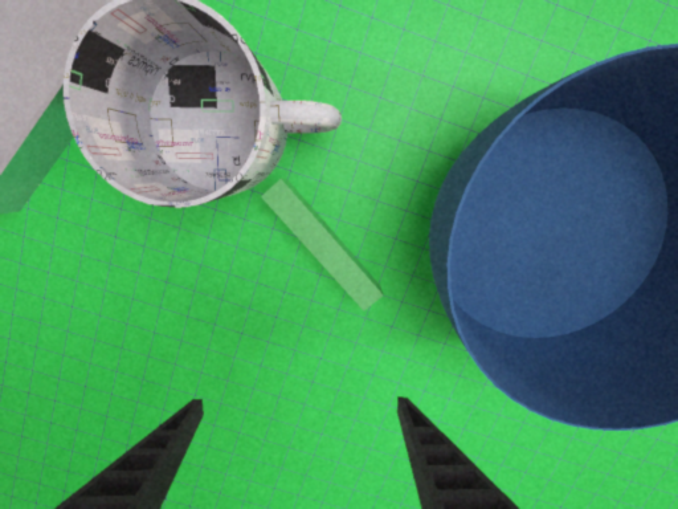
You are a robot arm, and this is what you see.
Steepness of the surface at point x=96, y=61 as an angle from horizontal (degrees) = 89
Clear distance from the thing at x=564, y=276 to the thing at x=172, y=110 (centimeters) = 5.9
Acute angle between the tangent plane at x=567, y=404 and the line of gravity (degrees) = 2
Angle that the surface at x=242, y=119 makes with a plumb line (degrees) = 90
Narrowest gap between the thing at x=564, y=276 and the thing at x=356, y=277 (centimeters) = 3.1
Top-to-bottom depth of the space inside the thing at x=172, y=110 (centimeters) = 6.2
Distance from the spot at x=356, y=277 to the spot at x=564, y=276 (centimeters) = 12.9
